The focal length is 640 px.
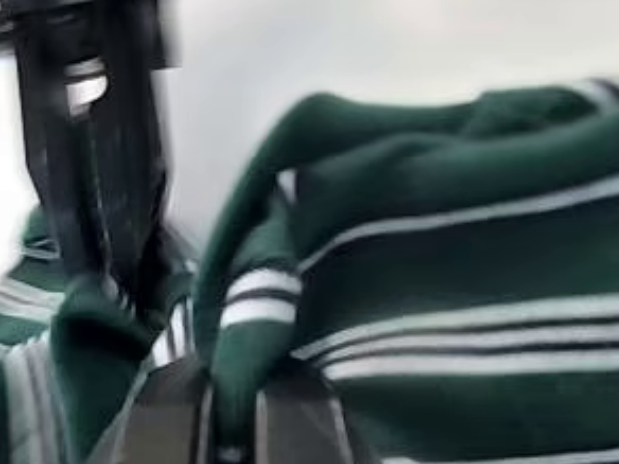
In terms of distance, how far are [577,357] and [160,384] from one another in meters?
0.06

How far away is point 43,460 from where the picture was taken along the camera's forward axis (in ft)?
0.40

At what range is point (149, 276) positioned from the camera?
12.1 centimetres

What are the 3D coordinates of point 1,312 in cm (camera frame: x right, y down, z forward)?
(-8.3, 2.1, 16.2)

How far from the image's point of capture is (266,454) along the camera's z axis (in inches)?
2.40

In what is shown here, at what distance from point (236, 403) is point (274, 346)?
1.0cm

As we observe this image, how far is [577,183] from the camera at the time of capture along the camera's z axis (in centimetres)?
11.3

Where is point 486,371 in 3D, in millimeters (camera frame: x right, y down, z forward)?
(26, 21, 97)

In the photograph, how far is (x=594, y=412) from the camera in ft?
0.30

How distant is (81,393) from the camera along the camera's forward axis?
0.10 m

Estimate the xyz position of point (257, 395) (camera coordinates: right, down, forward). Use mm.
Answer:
(-6, 18, 70)

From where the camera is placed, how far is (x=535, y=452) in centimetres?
9.1

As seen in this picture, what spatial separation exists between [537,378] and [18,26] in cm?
13.7

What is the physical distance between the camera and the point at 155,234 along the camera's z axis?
0.422 feet

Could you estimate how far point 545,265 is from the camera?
11.1 cm

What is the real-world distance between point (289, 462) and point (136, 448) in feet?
0.05

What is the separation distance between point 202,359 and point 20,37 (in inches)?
4.49
